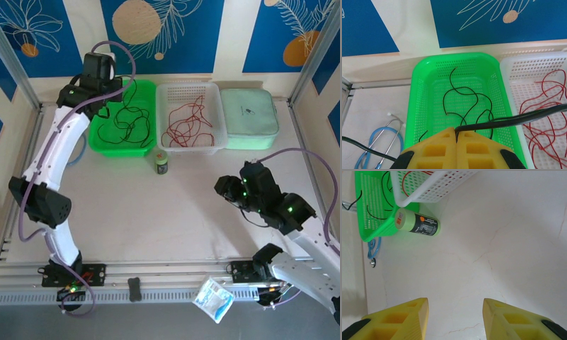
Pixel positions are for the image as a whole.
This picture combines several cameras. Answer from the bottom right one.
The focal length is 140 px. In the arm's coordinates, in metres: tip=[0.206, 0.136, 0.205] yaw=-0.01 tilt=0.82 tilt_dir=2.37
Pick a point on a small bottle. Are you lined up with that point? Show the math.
Small bottle: pixel (417, 223)
Where the gripper would land if it went straight down: (521, 280)
Offset right in the image ~ -0.200 m
Offset up in the image ~ 0.122 m
Image right, in the arm's axes = (cos(yaw), sin(yaw)) = (cos(-0.01), sin(-0.01)) = (1.000, -0.010)
Image up, in the arm's axes = (-sin(yaw), cos(yaw)) = (0.010, 1.000)
Move = offset right * image right + offset up * image up = -0.200 * (1.000, -0.010) + 0.122 * (0.010, 1.000) = (-0.199, 0.124) m
New position = tip + move = (0.206, 0.136) + (-0.199, 0.124) = (0.007, 0.260) m
Length of the move = sqrt((-0.199)**2 + 0.124**2) = 0.234 m
Lined up (within 0.02 m)? 0.234 >= 0.02, so no
